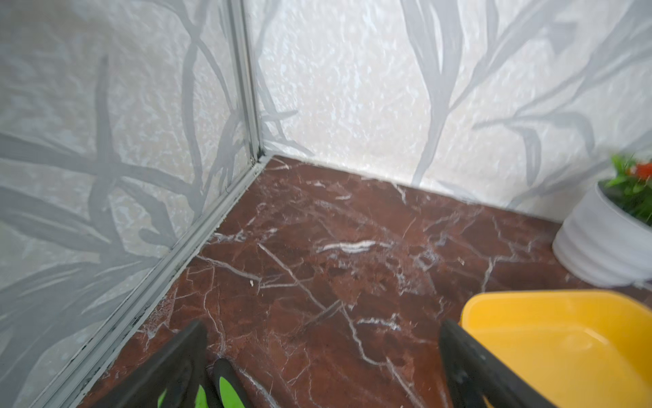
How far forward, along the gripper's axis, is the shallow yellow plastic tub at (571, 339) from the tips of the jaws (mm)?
122 millimetres.
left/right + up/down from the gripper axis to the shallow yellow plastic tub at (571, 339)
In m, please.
0.314 metres right, 0.187 metres down.
